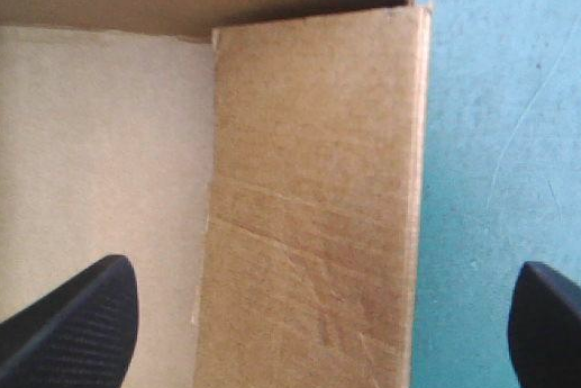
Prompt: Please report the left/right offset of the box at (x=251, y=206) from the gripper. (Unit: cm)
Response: left: 2.6

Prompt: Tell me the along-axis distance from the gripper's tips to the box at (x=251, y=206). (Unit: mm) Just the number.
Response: 74

